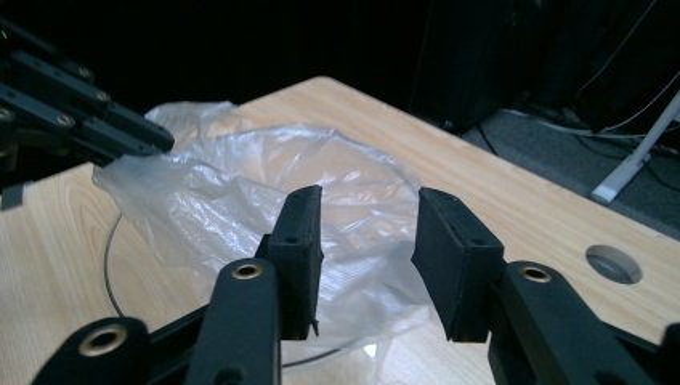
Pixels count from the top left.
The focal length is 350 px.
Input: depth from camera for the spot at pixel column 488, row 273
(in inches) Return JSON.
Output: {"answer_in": 2.9}
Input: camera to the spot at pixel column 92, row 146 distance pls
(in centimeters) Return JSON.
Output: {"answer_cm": 18.3}
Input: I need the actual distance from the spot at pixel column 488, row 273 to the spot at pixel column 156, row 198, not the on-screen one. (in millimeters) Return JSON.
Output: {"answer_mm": 169}
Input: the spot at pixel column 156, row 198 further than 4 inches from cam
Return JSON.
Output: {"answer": true}
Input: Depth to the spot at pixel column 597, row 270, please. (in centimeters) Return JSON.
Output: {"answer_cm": 34.9}
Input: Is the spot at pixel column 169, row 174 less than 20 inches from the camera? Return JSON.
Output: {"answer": true}
